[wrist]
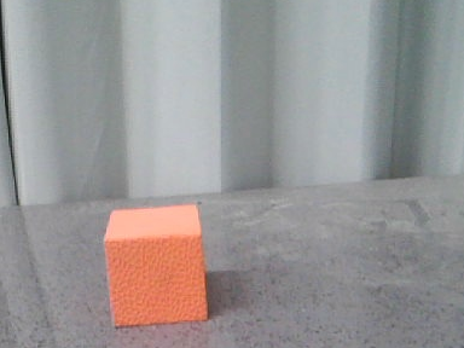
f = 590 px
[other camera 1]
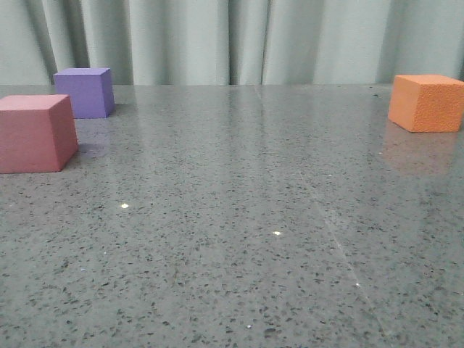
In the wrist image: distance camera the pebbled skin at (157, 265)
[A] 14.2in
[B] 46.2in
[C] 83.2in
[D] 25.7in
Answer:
[A] 14.2in
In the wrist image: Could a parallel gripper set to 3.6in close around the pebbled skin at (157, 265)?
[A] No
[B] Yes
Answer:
[B] Yes
